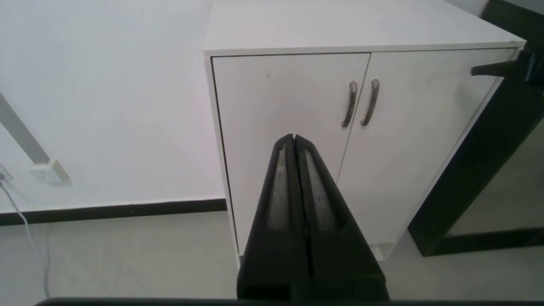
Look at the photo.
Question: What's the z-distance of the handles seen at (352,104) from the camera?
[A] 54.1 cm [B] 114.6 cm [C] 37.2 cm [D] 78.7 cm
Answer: A

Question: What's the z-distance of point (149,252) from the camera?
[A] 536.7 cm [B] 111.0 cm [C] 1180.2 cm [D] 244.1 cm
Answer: B

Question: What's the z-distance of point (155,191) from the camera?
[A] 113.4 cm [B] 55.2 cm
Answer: A

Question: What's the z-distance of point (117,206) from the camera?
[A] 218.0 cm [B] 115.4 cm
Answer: B

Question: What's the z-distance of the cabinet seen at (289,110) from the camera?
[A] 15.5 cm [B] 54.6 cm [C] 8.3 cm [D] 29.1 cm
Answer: B

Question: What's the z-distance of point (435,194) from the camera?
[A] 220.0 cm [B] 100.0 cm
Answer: B

